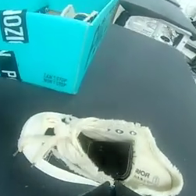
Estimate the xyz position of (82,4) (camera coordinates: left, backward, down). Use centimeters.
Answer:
(6.4, -55.5, -35.6)

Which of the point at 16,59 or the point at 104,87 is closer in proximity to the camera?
the point at 16,59

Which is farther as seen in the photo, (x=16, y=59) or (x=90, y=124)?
(x=16, y=59)

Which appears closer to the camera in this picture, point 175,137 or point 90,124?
point 90,124

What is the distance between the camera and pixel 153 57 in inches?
21.07

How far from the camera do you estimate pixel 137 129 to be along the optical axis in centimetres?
20.0

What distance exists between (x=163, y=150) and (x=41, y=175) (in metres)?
0.234

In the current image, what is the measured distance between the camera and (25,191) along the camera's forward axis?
7.90 inches

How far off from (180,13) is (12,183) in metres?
1.815

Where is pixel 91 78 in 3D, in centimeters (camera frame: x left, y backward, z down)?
(1.7, -38.5, -4.6)

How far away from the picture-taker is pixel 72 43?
0.820 feet

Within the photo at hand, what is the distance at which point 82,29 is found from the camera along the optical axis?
0.754 feet

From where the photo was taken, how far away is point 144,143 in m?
0.209

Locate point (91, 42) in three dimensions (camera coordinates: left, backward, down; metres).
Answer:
(0.014, -0.292, -0.102)

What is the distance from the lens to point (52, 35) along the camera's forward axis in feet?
0.800

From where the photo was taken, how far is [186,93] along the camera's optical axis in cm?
45.3

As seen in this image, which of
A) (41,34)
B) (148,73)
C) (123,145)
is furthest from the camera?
(148,73)

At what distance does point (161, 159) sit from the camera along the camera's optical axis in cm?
22.7

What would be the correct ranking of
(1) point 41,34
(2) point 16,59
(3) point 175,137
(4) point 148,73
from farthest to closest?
(4) point 148,73 → (3) point 175,137 → (2) point 16,59 → (1) point 41,34

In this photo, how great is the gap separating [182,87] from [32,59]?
0.423 metres

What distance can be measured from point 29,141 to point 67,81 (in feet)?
0.469

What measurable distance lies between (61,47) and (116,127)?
0.510 ft

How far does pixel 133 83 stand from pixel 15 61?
0.279 meters
